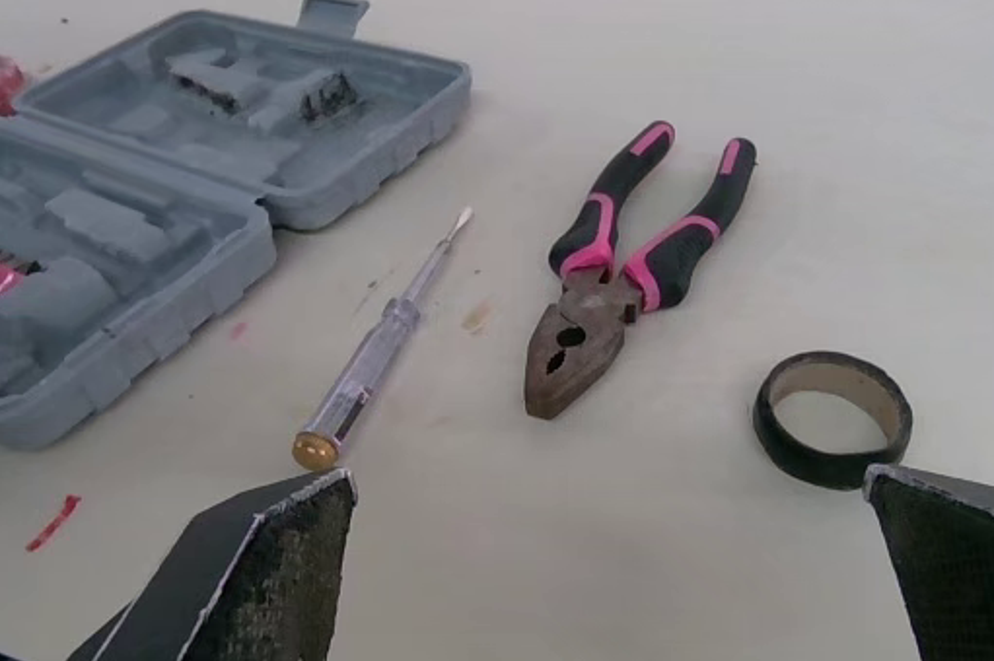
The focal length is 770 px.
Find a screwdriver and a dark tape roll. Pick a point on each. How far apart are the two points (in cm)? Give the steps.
Screwdriver: pixel (318, 442), depth ≈ 21.7 cm
Dark tape roll: pixel (837, 374), depth ≈ 22.1 cm
Gap in the image plane ≈ 15.1 cm
Depth gap = 22.1 − 21.7 = 0.4 cm
Total distance = √(gap in the image plane² + depth gap²) = √(15.1² + 0.4²) = 15.1 cm
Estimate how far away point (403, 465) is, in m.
0.220
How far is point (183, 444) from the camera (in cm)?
22.9
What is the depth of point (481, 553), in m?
0.198
